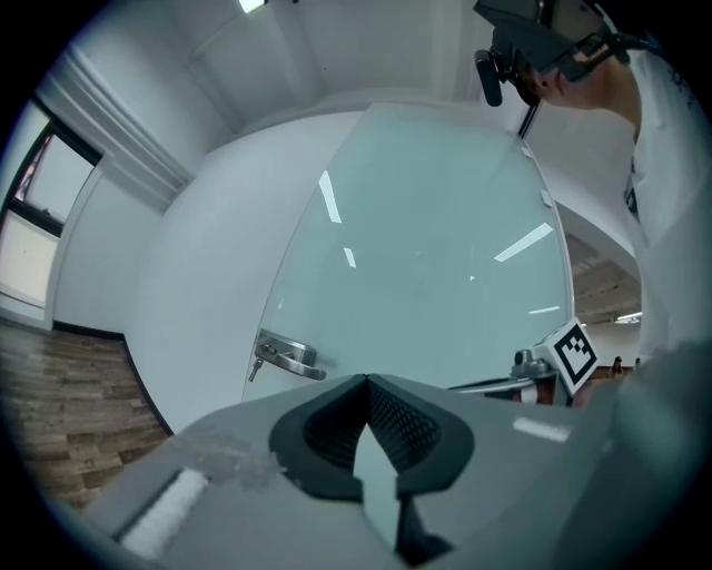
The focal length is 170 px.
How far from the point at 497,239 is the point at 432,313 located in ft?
0.978

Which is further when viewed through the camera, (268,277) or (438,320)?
(268,277)

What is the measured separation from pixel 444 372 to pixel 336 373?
24.6 centimetres

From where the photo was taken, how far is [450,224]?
0.419 m

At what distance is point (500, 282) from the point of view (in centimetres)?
36.4

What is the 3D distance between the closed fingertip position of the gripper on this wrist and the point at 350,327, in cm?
28.0

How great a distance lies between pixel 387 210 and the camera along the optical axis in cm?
45.4

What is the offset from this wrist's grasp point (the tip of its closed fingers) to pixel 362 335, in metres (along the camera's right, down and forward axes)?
(-0.005, 0.057, 0.268)

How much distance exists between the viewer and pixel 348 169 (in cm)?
52.2

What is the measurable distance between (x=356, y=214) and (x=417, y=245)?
196 mm

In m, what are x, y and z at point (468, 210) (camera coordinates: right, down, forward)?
(0.320, -0.228, 0.424)

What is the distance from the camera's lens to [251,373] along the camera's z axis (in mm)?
332

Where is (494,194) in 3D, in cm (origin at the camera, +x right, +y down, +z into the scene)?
(44.4, -31.2, 43.0)

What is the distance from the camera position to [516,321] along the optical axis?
333 mm

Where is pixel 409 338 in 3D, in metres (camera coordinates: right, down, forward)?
(0.110, 0.116, 0.362)

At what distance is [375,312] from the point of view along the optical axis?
38.7 centimetres

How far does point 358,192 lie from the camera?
0.486 meters

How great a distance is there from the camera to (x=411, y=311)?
37.7 centimetres

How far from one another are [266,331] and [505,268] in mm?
662

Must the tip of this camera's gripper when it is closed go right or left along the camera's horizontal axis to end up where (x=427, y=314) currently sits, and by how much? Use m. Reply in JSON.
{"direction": "right", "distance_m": 0.146}

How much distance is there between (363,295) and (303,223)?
0.975 feet

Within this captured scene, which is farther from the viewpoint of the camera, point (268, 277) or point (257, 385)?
point (268, 277)

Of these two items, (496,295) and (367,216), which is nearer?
(496,295)

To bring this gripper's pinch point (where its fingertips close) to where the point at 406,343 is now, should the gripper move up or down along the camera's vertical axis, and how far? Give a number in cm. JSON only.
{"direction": "down", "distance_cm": 7.2}

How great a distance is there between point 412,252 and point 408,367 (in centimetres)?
27.8
